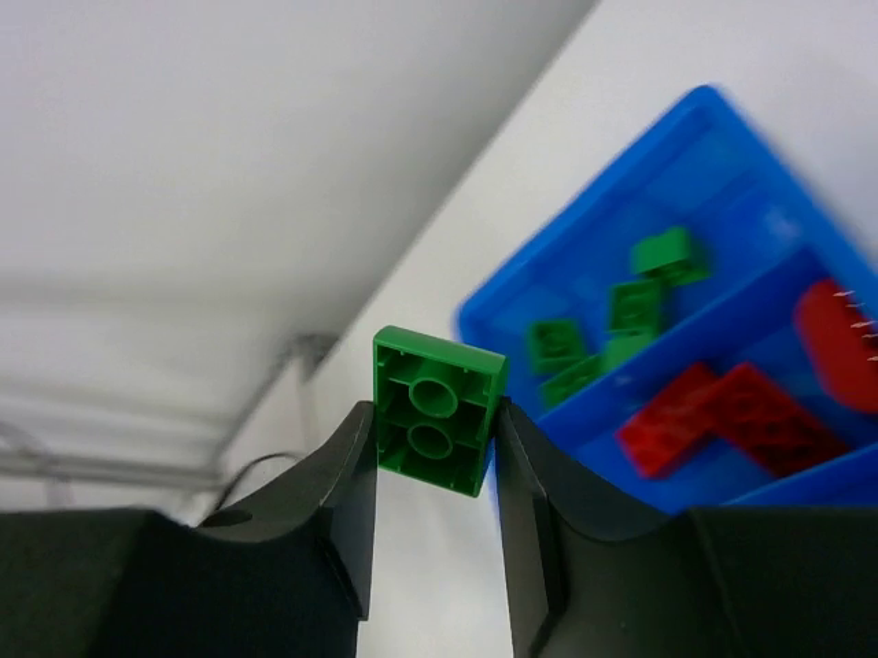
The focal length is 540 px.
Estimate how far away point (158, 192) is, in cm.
57.8
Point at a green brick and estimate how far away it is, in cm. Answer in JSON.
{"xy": [441, 387], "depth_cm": 13.8}
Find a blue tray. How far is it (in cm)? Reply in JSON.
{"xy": [700, 172], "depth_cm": 29.6}
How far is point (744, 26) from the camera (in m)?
0.339
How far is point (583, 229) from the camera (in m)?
0.316
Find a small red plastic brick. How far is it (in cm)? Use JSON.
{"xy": [755, 414], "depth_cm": 24.6}
